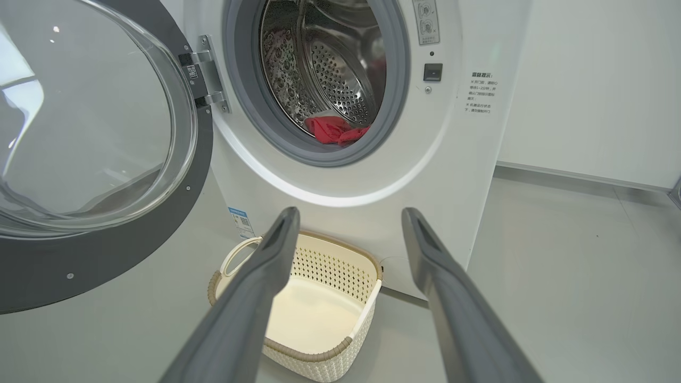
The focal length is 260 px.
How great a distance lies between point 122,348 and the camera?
0.479 m

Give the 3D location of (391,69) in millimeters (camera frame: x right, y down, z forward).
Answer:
(63, -148, 320)

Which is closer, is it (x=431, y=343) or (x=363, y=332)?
(x=363, y=332)

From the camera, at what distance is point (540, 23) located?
61.9cm

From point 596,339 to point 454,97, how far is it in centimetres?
51.2

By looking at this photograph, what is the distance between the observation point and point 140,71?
0.350 m

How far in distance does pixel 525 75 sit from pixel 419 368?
2.477 feet

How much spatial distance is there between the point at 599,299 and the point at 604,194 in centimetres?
44.7

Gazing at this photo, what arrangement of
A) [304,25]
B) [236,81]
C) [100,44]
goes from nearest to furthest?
1. [100,44]
2. [236,81]
3. [304,25]

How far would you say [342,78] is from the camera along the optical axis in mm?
700

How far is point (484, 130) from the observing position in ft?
0.974

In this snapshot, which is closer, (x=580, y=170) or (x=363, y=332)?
(x=363, y=332)

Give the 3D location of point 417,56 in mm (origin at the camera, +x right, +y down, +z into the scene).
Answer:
(90, -156, 303)

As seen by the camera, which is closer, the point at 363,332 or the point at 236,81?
the point at 363,332

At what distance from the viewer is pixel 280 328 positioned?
0.494 meters

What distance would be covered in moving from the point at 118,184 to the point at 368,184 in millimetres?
359

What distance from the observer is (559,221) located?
694 mm

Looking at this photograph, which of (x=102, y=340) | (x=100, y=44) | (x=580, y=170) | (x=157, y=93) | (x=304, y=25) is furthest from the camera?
(x=580, y=170)

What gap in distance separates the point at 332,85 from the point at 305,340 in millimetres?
612

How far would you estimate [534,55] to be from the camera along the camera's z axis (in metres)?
0.657

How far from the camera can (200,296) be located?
0.572m

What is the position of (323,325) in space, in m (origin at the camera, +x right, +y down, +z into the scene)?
(-0.032, 0.258, 0.493)

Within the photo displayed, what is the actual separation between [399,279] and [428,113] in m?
0.316
